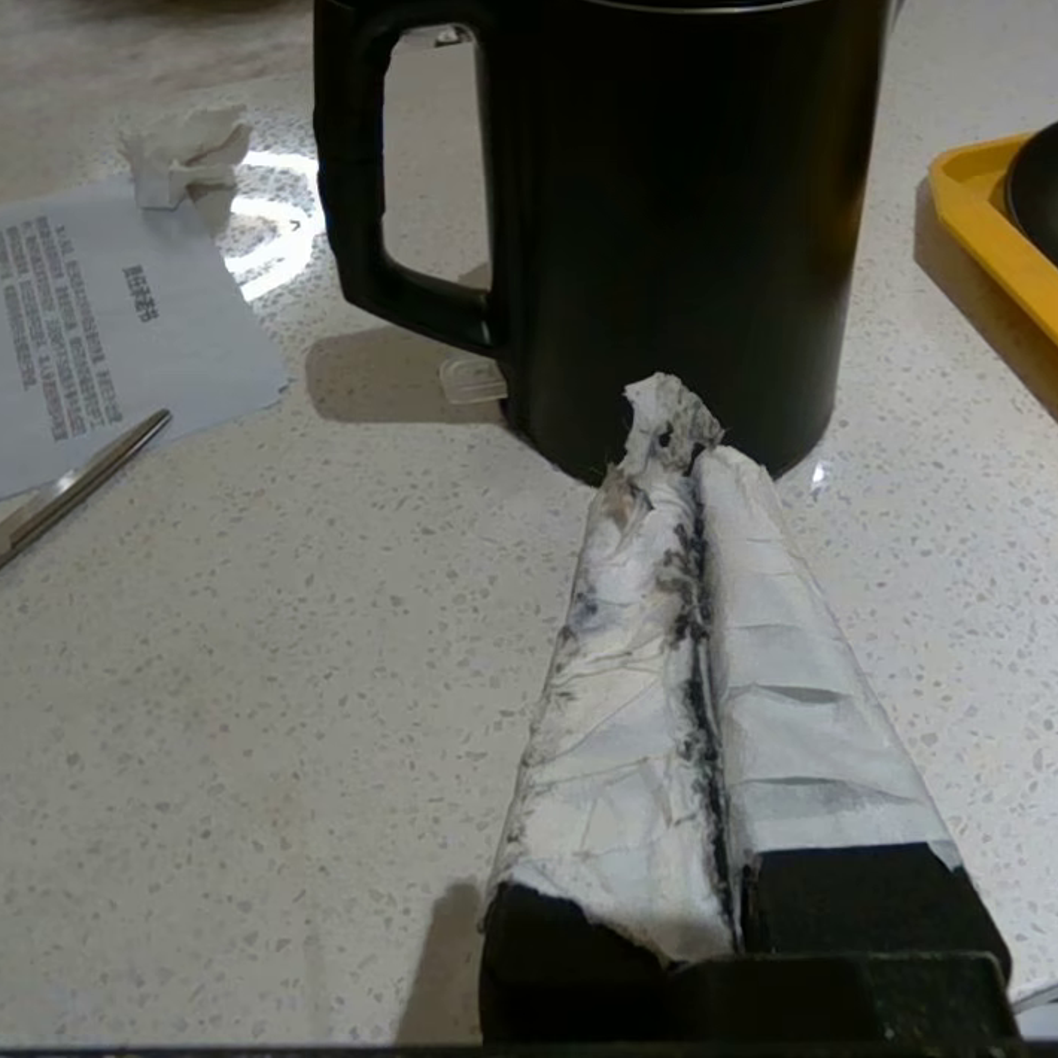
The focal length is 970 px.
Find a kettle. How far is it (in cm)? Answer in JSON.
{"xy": [668, 210], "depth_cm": 28.2}
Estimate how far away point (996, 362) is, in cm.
41.8
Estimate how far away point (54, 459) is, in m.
0.39
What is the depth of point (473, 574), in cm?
35.3
